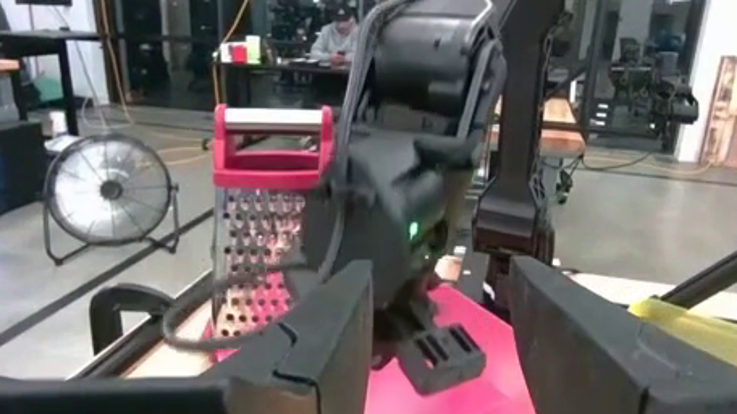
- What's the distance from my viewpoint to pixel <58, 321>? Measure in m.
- roughly 2.145m
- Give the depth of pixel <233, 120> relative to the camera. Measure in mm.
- roughly 514mm
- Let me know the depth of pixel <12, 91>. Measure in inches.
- roughly 134.5in
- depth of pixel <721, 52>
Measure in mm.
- roughly 3876mm
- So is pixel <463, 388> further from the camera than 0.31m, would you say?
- yes
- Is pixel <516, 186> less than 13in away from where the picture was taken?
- no
